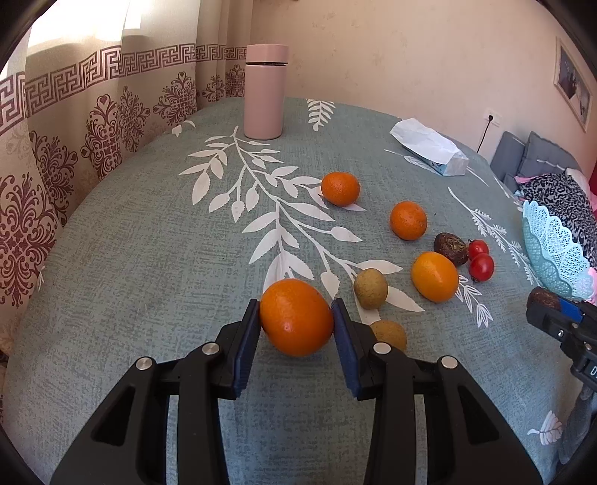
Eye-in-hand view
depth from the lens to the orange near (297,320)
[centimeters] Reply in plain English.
10.0 cm from the camera.
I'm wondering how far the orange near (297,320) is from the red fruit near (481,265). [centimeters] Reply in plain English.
Somewhere around 20.1 cm.
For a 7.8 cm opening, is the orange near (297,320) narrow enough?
Yes.
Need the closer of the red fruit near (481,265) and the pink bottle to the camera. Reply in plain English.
The red fruit.
